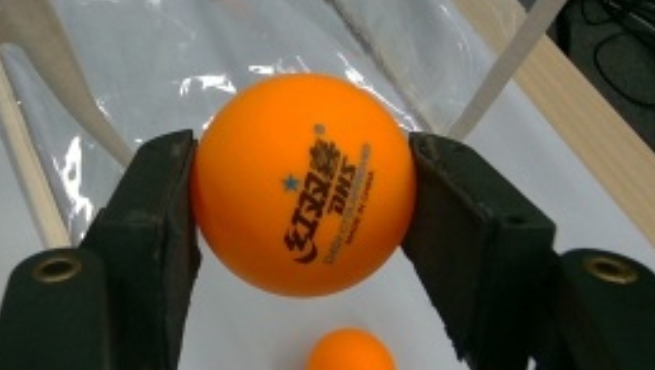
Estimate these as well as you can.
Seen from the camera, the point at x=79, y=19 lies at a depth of 328 millimetres.
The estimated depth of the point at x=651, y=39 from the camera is 1640 millimetres.
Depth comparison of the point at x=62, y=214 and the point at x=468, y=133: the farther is the point at x=468, y=133.
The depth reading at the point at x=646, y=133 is 1429 millimetres.
